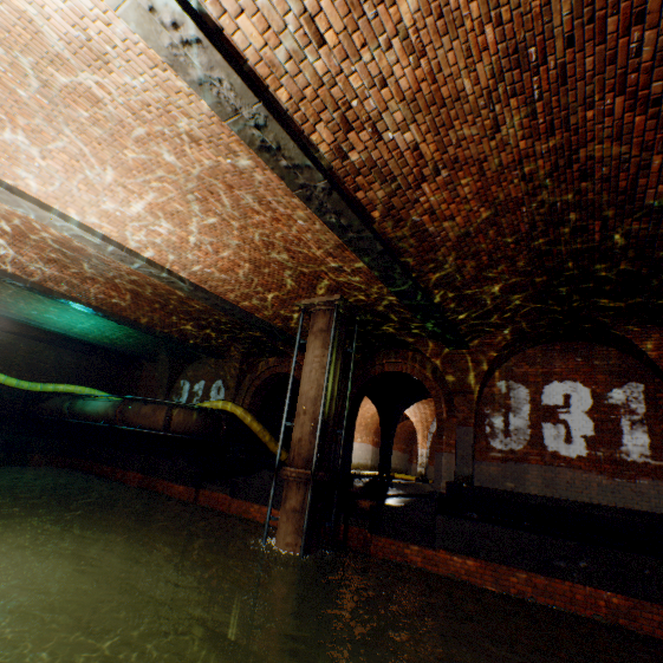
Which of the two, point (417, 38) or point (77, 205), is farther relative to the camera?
point (77, 205)

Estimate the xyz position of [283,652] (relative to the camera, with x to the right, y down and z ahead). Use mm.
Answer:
(-981, 6513, 7441)

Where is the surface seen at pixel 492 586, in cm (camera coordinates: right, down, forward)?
(326, 517, 751)

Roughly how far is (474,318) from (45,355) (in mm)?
20501

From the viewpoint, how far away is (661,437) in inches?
339

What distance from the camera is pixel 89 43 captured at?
404cm

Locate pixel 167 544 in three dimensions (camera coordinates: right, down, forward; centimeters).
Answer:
(-565, 733, 1275)

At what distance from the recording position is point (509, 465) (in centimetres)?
1005

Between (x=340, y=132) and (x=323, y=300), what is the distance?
5.37 meters

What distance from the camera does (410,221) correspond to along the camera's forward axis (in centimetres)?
600

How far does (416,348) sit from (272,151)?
26.6 feet

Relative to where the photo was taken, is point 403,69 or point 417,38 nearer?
point 417,38

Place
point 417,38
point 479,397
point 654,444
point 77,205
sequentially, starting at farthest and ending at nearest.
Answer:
point 479,397 > point 654,444 > point 77,205 > point 417,38

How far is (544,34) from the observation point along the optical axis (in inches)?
139

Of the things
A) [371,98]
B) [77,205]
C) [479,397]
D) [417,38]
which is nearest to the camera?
[417,38]

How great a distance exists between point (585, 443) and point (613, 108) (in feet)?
26.6

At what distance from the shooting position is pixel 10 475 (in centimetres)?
1570

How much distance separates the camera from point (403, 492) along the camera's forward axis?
619 inches

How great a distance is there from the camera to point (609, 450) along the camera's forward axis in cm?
904

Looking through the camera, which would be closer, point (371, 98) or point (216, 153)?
point (371, 98)

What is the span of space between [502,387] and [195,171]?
9.48 metres

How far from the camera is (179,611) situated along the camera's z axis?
11.4 m

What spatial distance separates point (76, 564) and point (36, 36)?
17737mm
